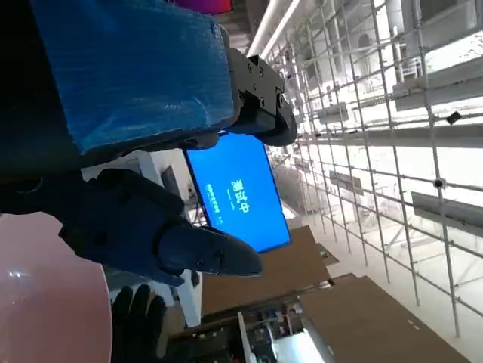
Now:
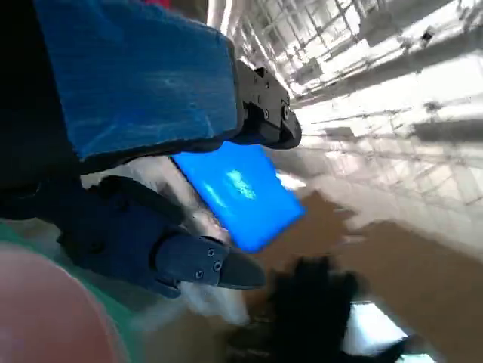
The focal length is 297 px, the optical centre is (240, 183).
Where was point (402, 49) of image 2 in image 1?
[427, 122]
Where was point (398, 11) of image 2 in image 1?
[434, 86]
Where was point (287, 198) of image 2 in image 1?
[279, 222]
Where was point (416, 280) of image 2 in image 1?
[377, 345]
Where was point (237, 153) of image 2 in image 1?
[247, 165]
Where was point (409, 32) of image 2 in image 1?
[438, 108]
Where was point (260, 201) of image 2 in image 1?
[253, 217]
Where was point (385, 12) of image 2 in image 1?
[421, 83]
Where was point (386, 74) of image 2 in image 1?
[406, 139]
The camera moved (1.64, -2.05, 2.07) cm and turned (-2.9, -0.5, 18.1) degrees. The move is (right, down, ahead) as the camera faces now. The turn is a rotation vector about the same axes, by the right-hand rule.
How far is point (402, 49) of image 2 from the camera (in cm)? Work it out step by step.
Match in image 1: (427, 122)
Lens distortion: small
Without the rotation = (427, 122) rotated by (2.9, 0.5, -18.1) degrees = (402, 49)
Parallax in x = 402 - 402 = 0 px, too small to triangulate
Estimated depth ~ 258.3 cm
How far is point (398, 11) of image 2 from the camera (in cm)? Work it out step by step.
Match in image 1: (434, 86)
Lens distortion: small
Without the rotation = (434, 86) rotated by (2.9, 0.5, -18.1) degrees = (399, 11)
Parallax in x = 399 - 398 = 1 px, too small to triangulate
Estimated depth ~ 243.6 cm
